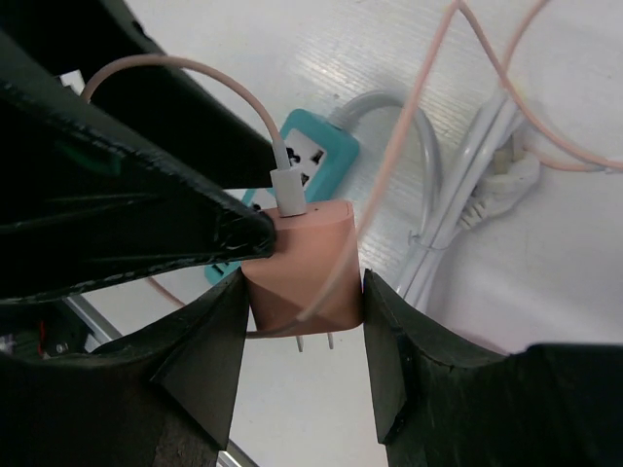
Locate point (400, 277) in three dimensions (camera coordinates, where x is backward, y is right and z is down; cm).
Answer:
(-23.7, 5.1, 2.9)

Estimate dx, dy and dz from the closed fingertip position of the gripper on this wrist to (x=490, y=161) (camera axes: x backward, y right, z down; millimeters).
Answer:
(-65, 102, -58)

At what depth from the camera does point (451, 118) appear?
24.9cm

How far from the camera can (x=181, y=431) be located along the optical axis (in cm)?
7.5

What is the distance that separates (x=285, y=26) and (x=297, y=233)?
0.23 metres

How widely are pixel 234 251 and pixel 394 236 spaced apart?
17.5 centimetres

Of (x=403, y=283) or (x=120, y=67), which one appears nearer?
(x=120, y=67)

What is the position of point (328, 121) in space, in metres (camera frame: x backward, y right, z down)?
(-0.276, 0.007, -0.080)

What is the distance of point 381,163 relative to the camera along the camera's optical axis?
0.27 meters

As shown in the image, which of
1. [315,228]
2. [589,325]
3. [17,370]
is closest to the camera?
[17,370]

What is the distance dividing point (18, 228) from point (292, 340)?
0.24 meters

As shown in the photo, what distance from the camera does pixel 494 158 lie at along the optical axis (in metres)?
0.21

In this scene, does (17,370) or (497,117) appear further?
(497,117)

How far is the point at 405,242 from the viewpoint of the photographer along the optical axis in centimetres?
27.1

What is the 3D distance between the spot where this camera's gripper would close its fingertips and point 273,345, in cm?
20.1

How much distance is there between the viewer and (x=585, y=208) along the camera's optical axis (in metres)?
0.22

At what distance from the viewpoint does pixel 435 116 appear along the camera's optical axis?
0.830ft

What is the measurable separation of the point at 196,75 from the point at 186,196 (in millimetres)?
271

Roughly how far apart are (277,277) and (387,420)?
0.192ft

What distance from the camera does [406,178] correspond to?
266 mm

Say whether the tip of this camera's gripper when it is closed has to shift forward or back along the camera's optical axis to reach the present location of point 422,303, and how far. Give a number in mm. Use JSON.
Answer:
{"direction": "forward", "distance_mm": 90}

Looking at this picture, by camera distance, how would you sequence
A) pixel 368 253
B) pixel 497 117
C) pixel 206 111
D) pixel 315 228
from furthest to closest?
pixel 368 253
pixel 497 117
pixel 206 111
pixel 315 228

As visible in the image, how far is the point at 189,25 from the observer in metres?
0.34

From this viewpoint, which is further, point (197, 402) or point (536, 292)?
point (536, 292)

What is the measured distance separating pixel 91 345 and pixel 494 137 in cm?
46.5

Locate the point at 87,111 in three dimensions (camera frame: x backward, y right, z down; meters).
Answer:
(-0.096, -0.059, -0.031)

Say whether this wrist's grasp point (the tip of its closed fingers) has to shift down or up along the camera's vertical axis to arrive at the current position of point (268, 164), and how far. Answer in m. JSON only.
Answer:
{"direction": "up", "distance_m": 0.046}
